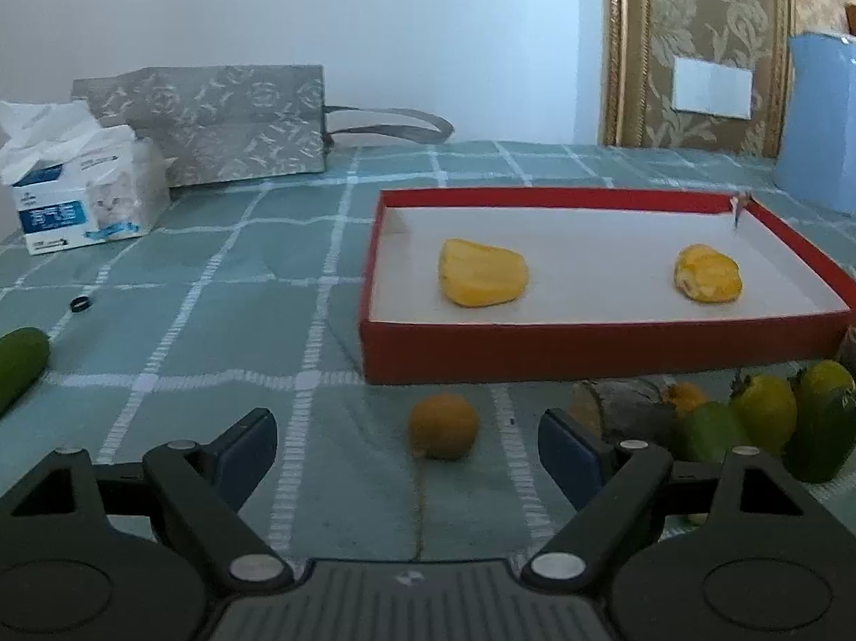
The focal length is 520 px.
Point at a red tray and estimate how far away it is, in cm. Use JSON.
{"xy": [606, 362], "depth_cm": 23.1}
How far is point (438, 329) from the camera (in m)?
0.221
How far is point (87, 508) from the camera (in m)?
0.068
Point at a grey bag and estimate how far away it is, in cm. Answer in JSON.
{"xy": [222, 125], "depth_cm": 50.0}
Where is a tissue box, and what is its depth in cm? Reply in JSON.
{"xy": [84, 187], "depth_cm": 37.2}
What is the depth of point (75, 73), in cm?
70.9
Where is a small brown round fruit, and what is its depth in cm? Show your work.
Location: (443, 425)
Endpoints: (407, 427), (478, 427)
Size in the image = 478 − 407 = 71 px
True size ≈ 2.7 cm
Depth = focal length × true size / size in the image = 520 × 2.7 / 71 = 19.8 cm
